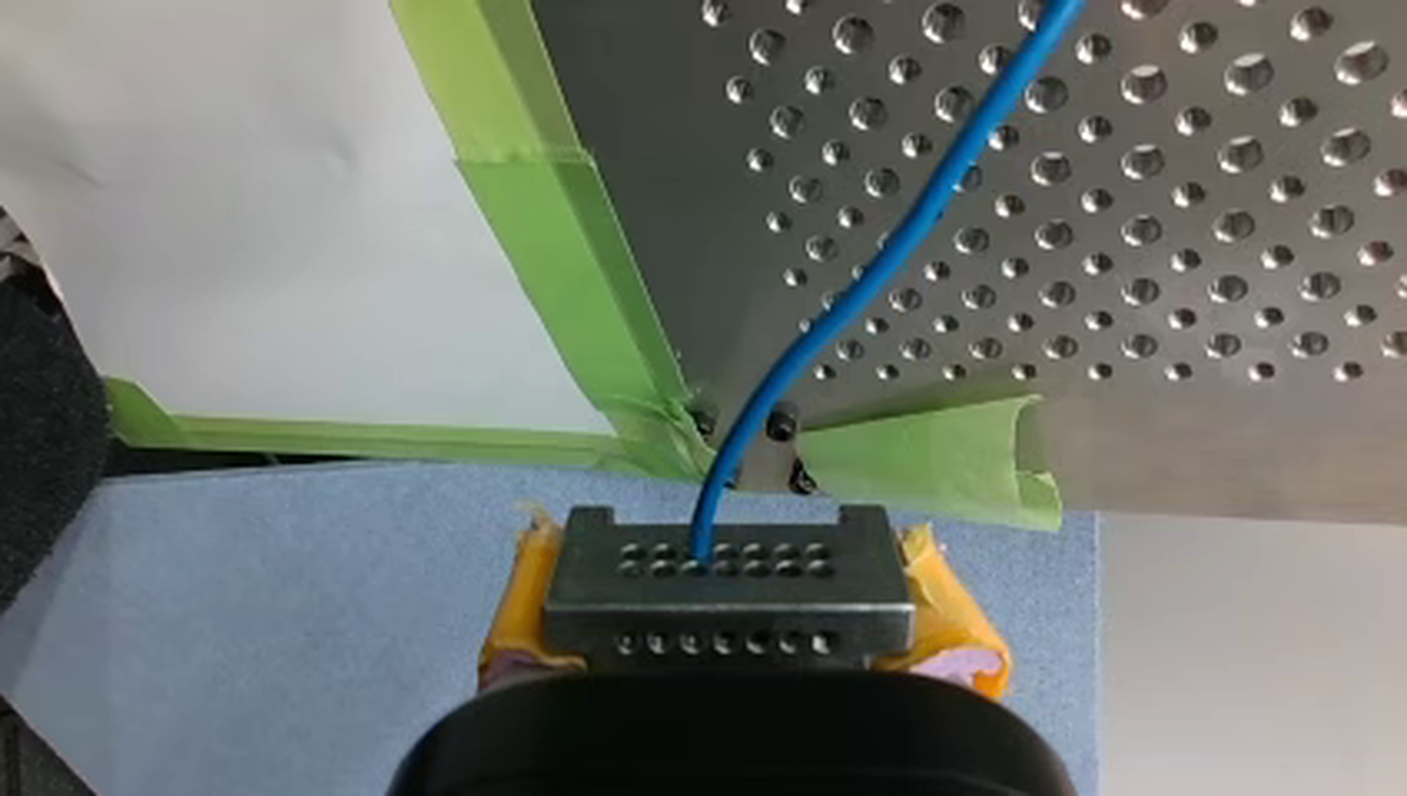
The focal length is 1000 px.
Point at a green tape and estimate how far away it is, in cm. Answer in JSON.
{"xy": [930, 462], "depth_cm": 33.2}
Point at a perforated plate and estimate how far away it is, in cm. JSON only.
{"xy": [1156, 276], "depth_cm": 25.9}
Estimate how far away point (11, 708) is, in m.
0.65
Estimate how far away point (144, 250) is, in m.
0.39
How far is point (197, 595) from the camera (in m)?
0.54
